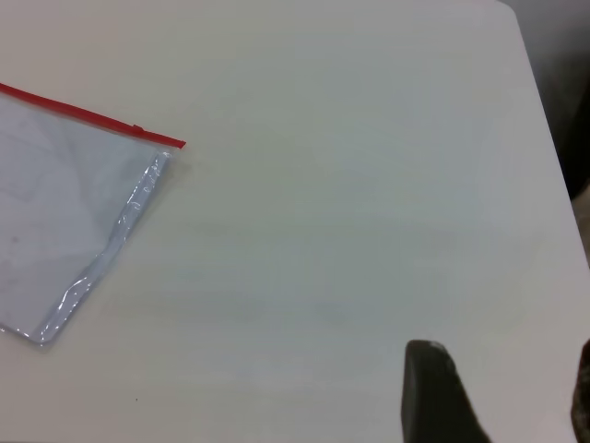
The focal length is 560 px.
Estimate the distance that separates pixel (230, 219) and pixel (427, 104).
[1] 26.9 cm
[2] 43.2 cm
[1]
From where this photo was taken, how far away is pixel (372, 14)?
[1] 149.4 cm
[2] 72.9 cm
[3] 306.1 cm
[2]
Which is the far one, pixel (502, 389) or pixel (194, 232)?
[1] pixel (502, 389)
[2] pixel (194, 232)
[2]
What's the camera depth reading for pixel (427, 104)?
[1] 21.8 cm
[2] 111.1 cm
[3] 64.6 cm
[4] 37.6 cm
[3]
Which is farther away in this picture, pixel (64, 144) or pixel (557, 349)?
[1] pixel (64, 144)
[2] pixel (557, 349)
[1]
